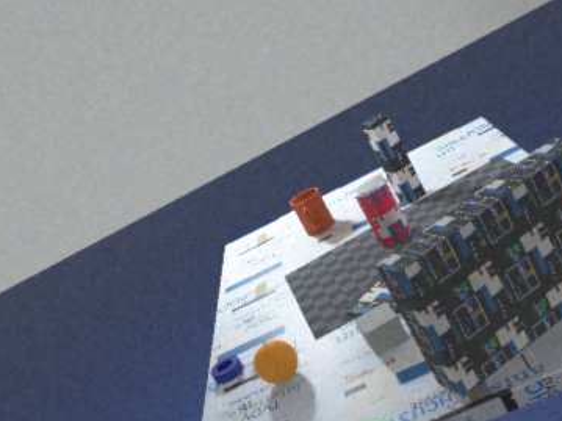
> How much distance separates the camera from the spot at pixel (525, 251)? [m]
It's about 1.02 m away.
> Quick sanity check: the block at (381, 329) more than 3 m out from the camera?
no
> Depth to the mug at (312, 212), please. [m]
It's about 1.76 m away.
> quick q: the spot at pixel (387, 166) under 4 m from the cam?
yes
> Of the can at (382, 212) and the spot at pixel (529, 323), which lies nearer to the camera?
Pretty sure it's the spot at pixel (529, 323).
